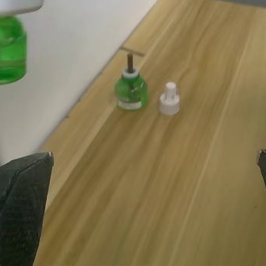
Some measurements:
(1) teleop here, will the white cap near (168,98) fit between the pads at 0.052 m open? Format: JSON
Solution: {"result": true}
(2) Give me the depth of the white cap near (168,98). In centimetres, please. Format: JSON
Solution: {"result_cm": 40.6}
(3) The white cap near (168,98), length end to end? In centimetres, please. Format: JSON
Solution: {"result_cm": 4.4}
